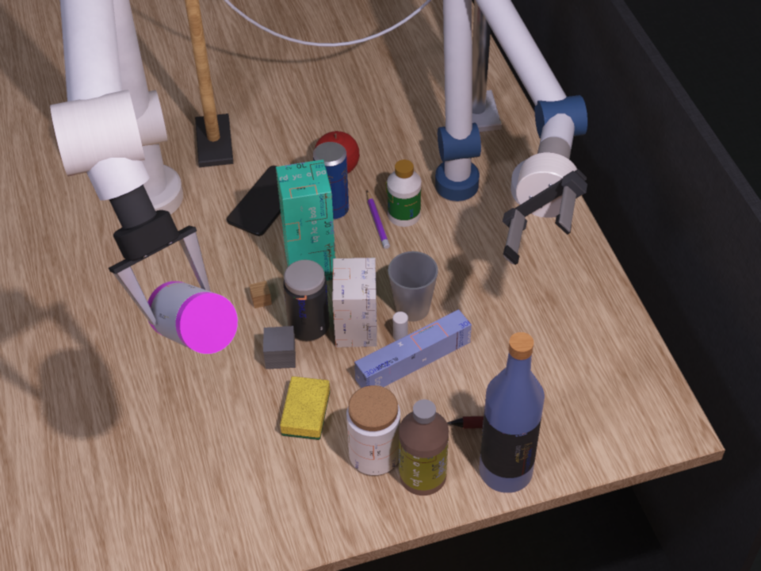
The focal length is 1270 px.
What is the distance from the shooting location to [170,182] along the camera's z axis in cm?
210.7

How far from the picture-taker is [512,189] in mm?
2117

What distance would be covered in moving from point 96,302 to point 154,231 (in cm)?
56.2

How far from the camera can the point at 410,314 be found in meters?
1.942

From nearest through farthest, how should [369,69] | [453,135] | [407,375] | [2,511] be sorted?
[2,511] → [407,375] → [453,135] → [369,69]

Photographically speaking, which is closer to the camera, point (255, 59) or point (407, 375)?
point (407, 375)

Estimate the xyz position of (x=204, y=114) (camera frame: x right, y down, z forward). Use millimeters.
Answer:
(-297, -289, 2149)

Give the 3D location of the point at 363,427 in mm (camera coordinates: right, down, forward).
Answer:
(-23, 190, 1697)

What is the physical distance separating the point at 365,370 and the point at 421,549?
30.65 inches

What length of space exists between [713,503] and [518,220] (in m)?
0.802

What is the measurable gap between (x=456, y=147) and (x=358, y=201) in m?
0.198

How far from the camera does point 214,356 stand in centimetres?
192.3

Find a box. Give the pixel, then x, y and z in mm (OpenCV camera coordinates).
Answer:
(307, 214), at (-109, -105, 1885)

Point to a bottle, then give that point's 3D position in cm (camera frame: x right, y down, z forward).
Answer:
[423,450], at (5.7, 21.7, 167.5)

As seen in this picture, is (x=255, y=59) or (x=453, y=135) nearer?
(x=453, y=135)

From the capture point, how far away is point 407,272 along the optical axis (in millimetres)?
1953

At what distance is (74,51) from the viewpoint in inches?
57.93

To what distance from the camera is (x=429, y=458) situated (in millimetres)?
1692

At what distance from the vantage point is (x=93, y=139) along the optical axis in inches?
55.46
